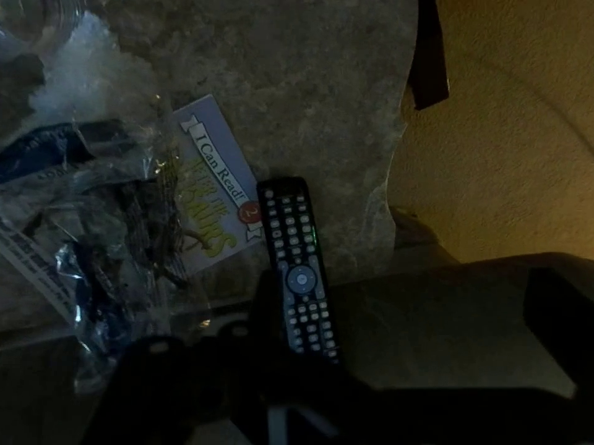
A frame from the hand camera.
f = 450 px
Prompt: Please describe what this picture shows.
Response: The dimly lit picture shows a dark remote control with many buttons, an "I Can Read!" booklet and some clear plastic packaging on a mottled surface, with dark gripper parts along the bottom edge.

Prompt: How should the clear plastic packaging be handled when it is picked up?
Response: It should be pinched gently and lifted slowly, as thin plastic may crumple, slip or tear.

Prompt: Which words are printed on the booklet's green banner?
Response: The banner is not green but white, and it reads "I Can Read!".

Prompt: Of the two, the remote near (294, 247) and pixel (513, 177), which is closest to the camera? Answer in a sentence.
Response: Of the remote near (294, 247) and pixel (513, 177), the lower depth value goes to the remote near (294, 247).

Prompt: What depth does the camera see pixel (22, 235) at? Tell me briefly.
Response: The depth of pixel (22, 235) is 40.3 cm.

Prompt: How far is the small booklet near (211, 186) from me, looking through this camera? Answer in a sentence.
Response: The estimated depth of the small booklet near (211, 186) from the camera is 44.3 cm.

